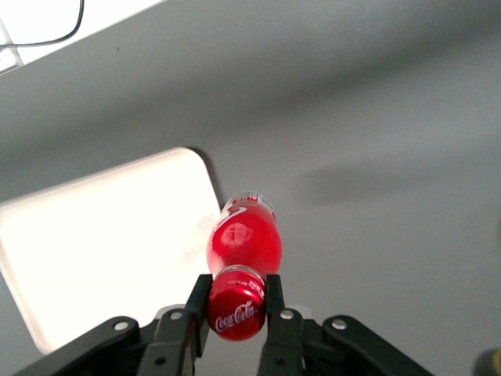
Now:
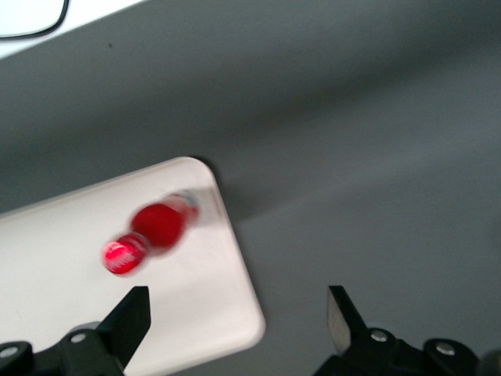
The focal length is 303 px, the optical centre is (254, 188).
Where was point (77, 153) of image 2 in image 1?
[93, 143]
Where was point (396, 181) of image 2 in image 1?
[373, 173]
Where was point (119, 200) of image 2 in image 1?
[127, 184]
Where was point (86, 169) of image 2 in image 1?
[100, 157]
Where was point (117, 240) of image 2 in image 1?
moved
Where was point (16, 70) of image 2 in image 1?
[42, 72]
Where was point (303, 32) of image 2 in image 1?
[288, 34]
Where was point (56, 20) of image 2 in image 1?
[74, 27]
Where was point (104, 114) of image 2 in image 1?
[114, 110]
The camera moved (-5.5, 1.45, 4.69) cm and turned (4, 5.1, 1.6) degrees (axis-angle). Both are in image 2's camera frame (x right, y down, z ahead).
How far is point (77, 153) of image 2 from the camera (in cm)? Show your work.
Same point in image 1: (93, 143)
Lens distortion: small
Without the rotation = (93, 143) rotated by (-4, -5.1, -1.6) degrees = (57, 168)
Parallax in x = 57 − 77 = -20 px
Pixels from centre = 57 − 254 = -197 px
Depth = (focal length × move right − pixels from centre × move ahead) / parallax = (303 × (-5.5) − (-197) × 4.69) / (-20) = (-1666.5 − (-923.93)) / (-20) = -742.57 / (-20) = 37.1 cm
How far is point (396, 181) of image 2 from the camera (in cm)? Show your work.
Same point in image 1: (373, 173)
Lens distortion: small
Without the rotation = (373, 173) rotated by (-4, -5.1, -1.6) degrees = (343, 191)
Parallax in x = 343 − 396 = -53 px
Pixels from centre = 343 − 254 = 89 px
Depth = (focal length × move right − pixels from centre × move ahead) / parallax = (303 × (-5.5) − 89 × 4.69) / (-53) = (-1666.5 − 417.41) / (-53) = -2083.91 / (-53) = 39.3 cm
